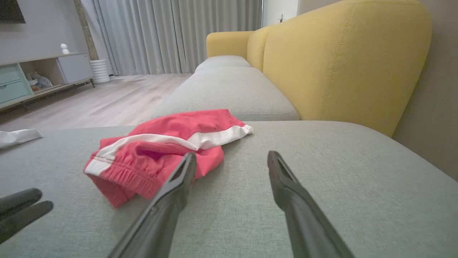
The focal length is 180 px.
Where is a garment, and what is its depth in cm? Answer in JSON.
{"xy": [160, 151], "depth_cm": 20.2}
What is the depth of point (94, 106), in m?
1.80
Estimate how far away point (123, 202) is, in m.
0.21
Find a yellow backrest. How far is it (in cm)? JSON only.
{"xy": [340, 65], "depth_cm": 50.1}
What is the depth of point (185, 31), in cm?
314.5
